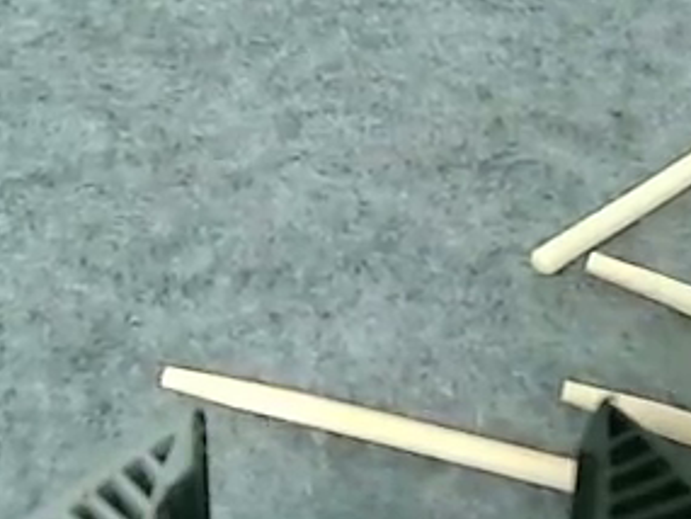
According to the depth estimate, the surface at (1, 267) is 8 inches from the camera.
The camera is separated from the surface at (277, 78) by 9 inches.
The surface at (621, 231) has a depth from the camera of 9 inches.
